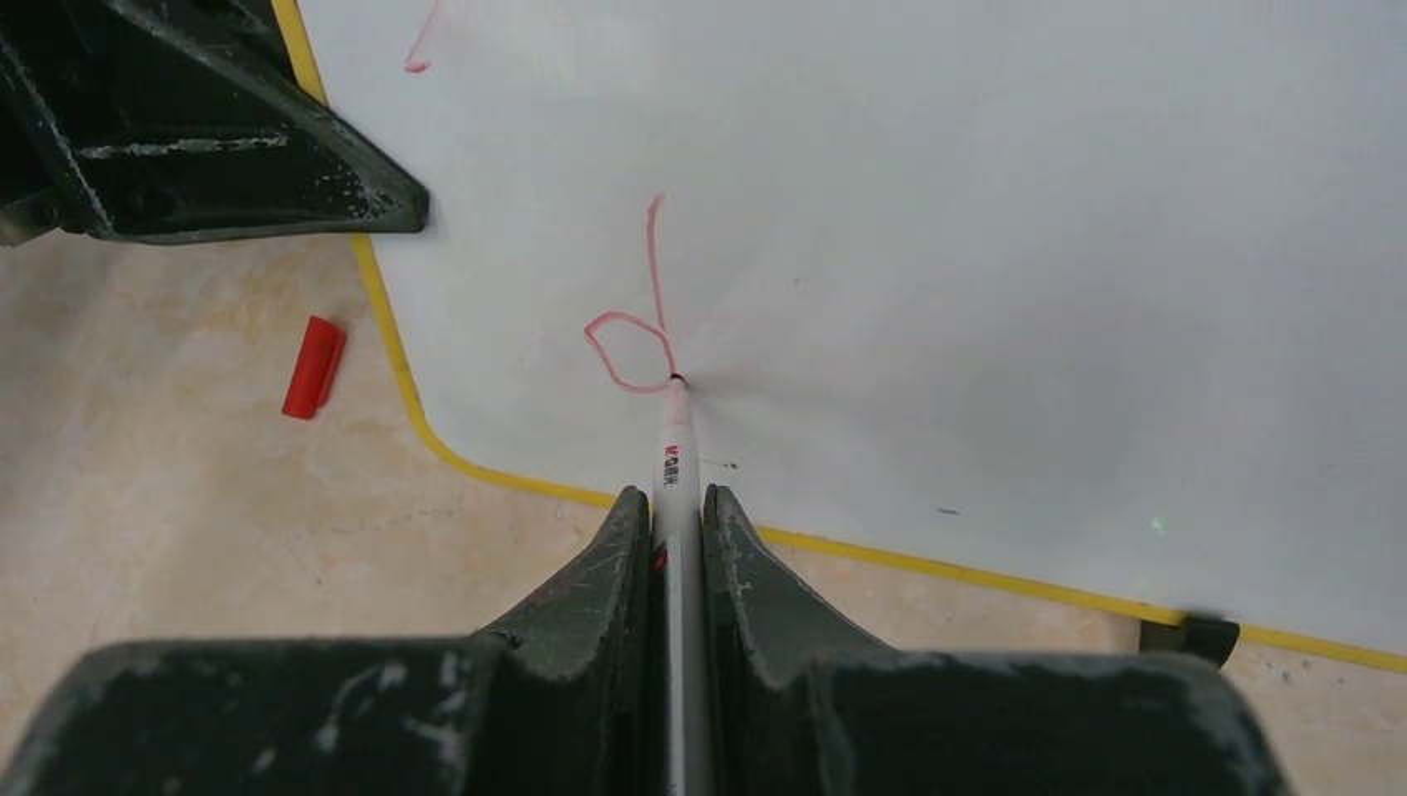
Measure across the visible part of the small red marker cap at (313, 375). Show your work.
Real size ≈ 4.1 cm
Endpoints: (300, 419), (330, 322)
Size in the image = sqrt((330 - 300)^2 + (419 - 322)^2) = 102 px
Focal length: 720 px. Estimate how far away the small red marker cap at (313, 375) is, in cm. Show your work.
Distance = focal length * real size / size in the image = 720 * 4.1 / 102 = 28.9 cm
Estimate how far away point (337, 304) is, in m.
0.302
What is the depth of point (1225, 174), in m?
0.139
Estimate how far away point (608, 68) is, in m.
0.155
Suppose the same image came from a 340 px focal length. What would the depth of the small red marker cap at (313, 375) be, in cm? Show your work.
Distance = focal length * real size / size in the image = 340 * 4.1 / 102 = 13.7 cm
